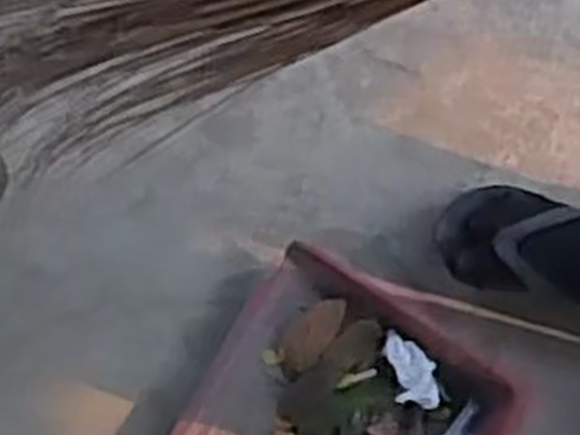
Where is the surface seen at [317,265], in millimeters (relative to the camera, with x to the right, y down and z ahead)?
(26, 46, 1074)

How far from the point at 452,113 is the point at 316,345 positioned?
29.0cm

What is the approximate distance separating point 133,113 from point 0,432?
0.361m

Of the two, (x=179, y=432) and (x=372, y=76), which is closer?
(x=179, y=432)

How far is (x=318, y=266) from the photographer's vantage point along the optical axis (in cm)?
107.4

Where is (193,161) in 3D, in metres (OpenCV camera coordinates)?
(-0.097, -0.056, 1.129)

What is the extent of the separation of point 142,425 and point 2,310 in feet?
0.585

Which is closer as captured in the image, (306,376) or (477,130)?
(306,376)

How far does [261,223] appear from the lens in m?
1.124

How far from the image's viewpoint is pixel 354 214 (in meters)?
1.140

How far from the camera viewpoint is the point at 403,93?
45.80 inches

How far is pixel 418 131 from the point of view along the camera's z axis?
115.4cm

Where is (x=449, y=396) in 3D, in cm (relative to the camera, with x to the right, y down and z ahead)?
(14.8, 16.6, 104.1)

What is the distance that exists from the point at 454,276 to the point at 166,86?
1.271 feet

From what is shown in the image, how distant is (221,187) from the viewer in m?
1.128

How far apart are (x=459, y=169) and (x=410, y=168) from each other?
50 mm

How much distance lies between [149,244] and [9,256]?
0.453 ft

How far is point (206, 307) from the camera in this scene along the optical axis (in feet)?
3.621

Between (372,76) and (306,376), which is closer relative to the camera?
(306,376)

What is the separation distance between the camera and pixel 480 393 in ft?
3.409

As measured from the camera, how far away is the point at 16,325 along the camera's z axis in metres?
1.081
